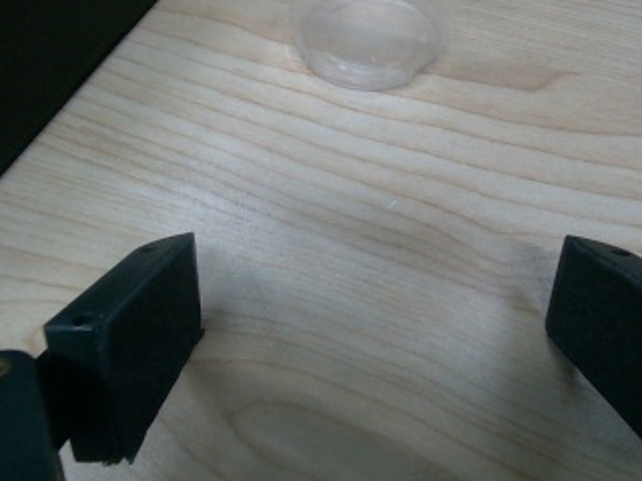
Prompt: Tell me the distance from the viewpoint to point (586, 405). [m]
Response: 0.092 m.

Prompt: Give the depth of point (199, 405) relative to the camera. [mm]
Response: 94 mm.

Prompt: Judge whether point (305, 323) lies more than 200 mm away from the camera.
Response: No.

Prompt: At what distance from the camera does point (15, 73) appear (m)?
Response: 0.115 m.

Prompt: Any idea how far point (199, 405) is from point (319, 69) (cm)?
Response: 10.4 cm.

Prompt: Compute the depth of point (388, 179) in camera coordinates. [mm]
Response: 119 mm.

